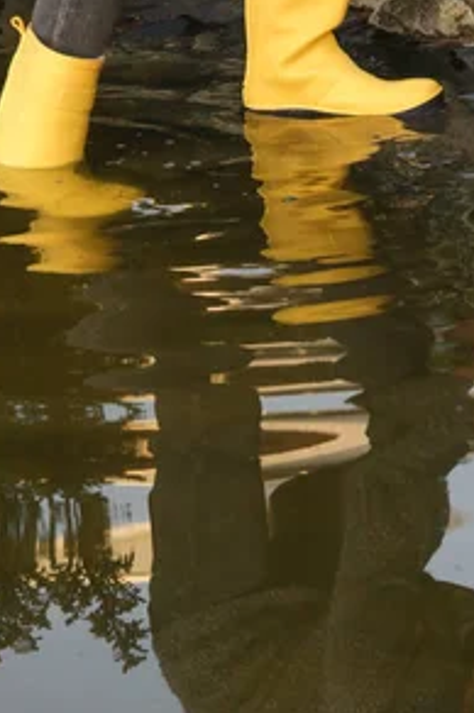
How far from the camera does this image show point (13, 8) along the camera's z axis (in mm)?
5442

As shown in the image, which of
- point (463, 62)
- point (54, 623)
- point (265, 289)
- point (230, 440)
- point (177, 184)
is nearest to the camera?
point (54, 623)

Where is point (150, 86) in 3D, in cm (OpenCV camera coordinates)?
(-20, -63, 443)

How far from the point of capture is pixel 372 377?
2.51 meters

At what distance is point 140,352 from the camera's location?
2659 millimetres

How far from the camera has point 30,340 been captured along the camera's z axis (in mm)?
2727

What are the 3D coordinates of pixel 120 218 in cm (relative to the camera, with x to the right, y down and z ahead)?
(-20, -24, 334)

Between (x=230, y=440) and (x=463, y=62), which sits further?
(x=463, y=62)

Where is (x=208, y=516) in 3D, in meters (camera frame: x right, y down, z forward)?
(-0.03, 0.18, 2.17)

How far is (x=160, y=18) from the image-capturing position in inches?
205

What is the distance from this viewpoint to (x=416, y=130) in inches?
152

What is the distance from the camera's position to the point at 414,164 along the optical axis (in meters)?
3.60

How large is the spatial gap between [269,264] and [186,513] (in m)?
0.91

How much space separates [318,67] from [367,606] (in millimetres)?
2200

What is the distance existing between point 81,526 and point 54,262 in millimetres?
982

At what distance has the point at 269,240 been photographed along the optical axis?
10.4 ft

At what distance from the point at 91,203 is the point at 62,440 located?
112 cm

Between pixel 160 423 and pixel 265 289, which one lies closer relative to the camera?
pixel 160 423

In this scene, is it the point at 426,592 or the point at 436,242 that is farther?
the point at 436,242

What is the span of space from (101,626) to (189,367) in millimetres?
680

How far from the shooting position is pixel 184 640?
75.7 inches

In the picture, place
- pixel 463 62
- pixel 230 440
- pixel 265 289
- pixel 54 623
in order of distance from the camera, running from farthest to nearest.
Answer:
pixel 463 62, pixel 265 289, pixel 230 440, pixel 54 623

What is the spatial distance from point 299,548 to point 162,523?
172 millimetres
